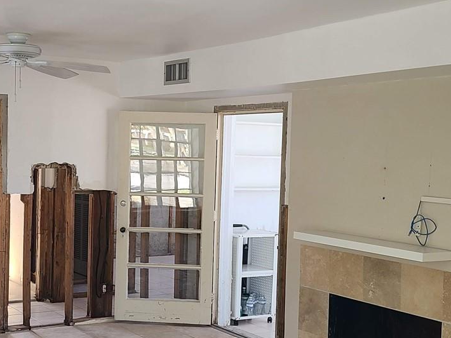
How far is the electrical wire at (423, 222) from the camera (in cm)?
469.3
